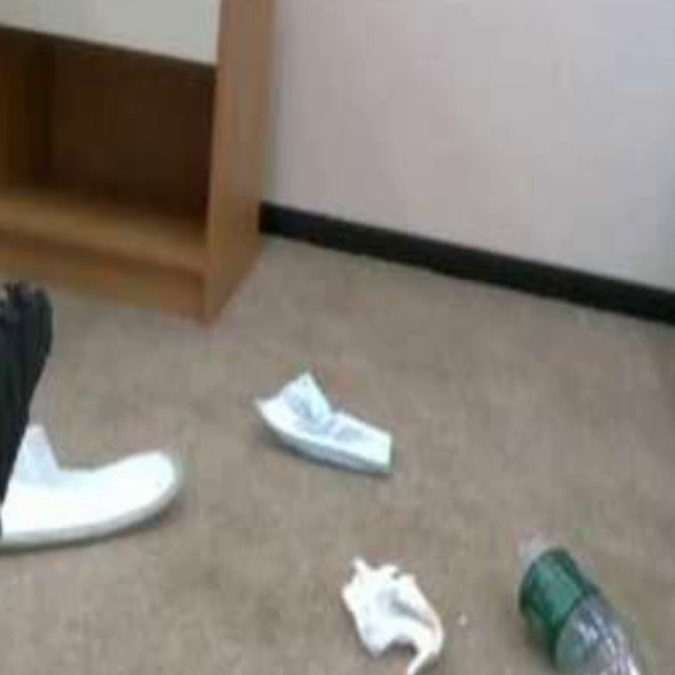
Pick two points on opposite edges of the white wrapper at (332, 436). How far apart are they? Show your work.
True span ≈ 14.5 cm
Edge pixels: (275, 393), (382, 474)
Span in pixels = √((382 − 275)² + (474 − 393)²) = 134 px
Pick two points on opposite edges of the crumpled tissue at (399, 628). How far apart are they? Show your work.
True span ≈ 11.3 cm
Edge pixels: (356, 558), (424, 668)
Span in pixels = √((424 − 356)² + (668 − 558)²) = 129 px
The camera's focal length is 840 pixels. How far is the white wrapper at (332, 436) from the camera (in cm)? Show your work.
Distance = focal length × true span ÷ span in pixels = 840 × 14.5 ÷ 134 = 90.9 cm
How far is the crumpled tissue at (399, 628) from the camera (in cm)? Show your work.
Distance = focal length × true span ÷ span in pixels = 840 × 11.3 ÷ 129 = 73.6 cm
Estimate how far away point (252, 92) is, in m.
1.295
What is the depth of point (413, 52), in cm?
146.2
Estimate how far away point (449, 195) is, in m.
1.502
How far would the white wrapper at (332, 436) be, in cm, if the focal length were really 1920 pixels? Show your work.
Distance = focal length × true span ÷ span in pixels = 1920 × 14.5 ÷ 134 = 207.8 cm
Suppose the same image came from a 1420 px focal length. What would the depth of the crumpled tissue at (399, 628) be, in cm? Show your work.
Distance = focal length × true span ÷ span in pixels = 1420 × 11.3 ÷ 129 = 124.4 cm
